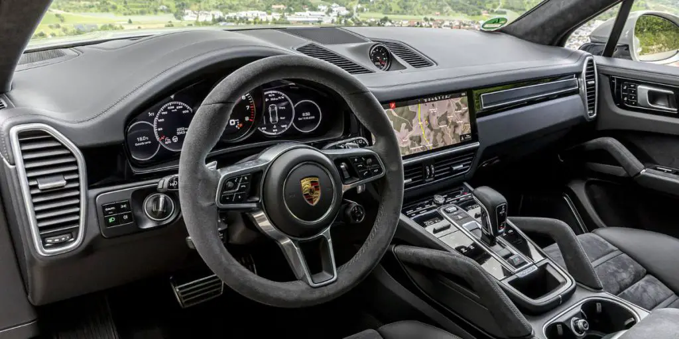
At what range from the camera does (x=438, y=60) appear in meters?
2.65

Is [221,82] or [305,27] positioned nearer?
[221,82]

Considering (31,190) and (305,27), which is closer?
(31,190)

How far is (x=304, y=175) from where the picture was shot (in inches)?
53.9

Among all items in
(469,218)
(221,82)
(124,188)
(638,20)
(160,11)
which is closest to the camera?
(221,82)

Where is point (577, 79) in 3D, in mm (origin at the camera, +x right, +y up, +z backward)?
(1326, 505, -3098)

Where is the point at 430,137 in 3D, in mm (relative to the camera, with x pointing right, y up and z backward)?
(385, 137, -2365)

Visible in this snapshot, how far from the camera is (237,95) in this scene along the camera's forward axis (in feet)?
4.16

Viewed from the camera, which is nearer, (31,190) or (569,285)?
(31,190)

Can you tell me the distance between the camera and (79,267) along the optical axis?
5.11ft

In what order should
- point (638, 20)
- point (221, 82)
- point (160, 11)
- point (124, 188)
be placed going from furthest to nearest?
point (638, 20)
point (160, 11)
point (124, 188)
point (221, 82)

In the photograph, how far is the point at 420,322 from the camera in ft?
6.54

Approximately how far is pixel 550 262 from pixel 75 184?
1738 millimetres

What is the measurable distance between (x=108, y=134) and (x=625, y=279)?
201cm

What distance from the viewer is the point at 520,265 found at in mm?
2182

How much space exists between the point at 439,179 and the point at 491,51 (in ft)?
3.00

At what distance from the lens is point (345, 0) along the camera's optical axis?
2.51m

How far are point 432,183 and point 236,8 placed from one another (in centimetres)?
109

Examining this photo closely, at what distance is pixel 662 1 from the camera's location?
3051 mm

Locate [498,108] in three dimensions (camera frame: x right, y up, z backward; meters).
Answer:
(0.76, 0.29, -2.66)

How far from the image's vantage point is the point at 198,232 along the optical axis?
4.10 feet

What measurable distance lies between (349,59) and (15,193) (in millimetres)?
1391

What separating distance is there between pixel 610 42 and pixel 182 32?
256 cm
